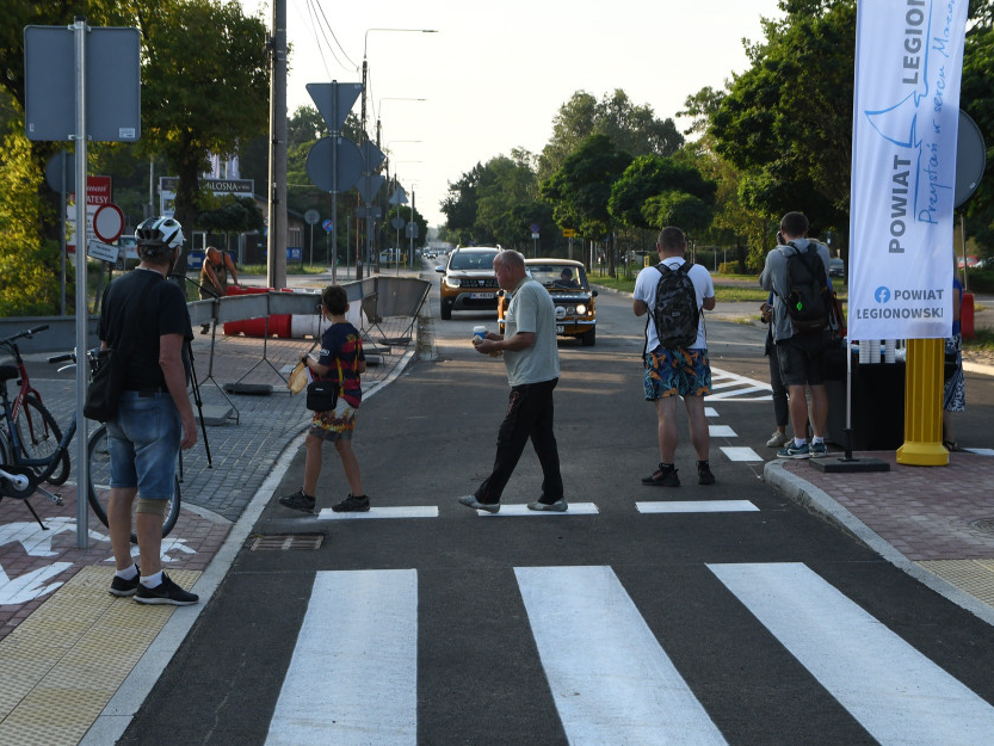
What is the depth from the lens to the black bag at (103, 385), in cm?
575.4
